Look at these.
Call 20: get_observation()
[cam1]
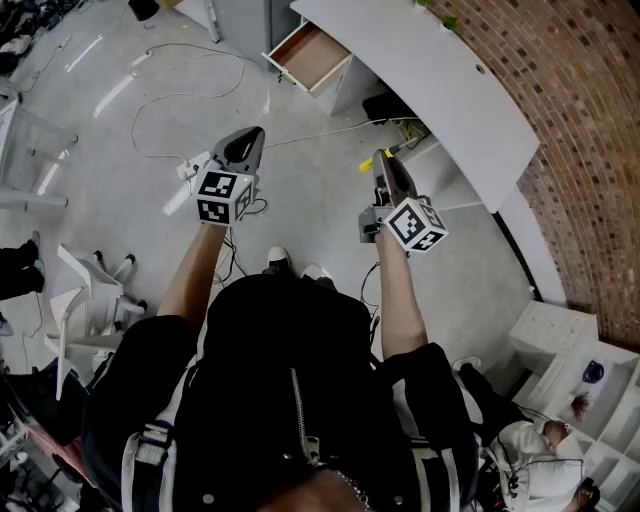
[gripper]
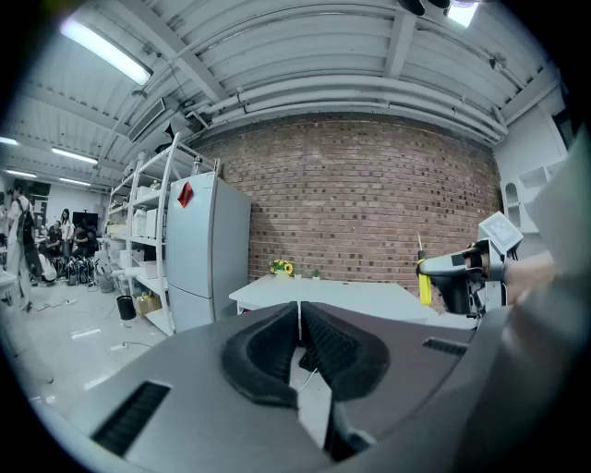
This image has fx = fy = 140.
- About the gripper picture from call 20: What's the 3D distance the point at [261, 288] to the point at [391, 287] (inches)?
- approximately 40.3 in
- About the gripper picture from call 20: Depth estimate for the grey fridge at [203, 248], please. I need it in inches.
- approximately 30.9 in
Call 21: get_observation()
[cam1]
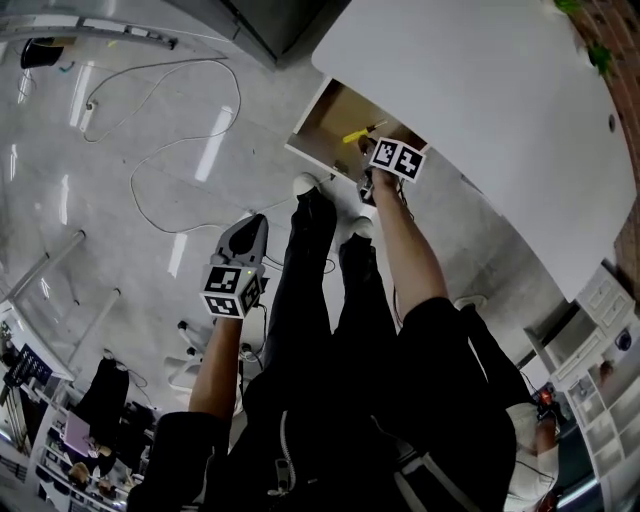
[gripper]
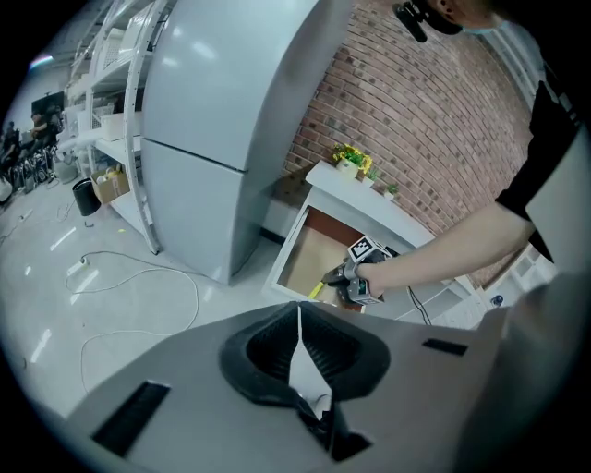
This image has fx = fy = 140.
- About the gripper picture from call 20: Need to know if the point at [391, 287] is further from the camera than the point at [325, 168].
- nope
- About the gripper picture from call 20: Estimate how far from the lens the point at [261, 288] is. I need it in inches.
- approximately 37.0 in
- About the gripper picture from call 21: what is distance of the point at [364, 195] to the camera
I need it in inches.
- approximately 20.1 in
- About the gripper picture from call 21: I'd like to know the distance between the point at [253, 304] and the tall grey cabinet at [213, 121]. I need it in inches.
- approximately 34.5 in
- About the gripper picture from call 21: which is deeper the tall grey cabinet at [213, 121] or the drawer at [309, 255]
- the drawer
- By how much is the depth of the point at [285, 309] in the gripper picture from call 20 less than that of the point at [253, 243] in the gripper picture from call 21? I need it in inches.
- 33.0 in
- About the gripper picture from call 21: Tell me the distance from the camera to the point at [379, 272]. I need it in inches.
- approximately 11.4 in
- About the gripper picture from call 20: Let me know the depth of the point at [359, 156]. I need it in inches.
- approximately 46.1 in
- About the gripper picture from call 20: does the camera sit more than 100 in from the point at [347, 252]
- nope
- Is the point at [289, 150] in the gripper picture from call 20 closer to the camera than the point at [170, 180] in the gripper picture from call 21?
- nope
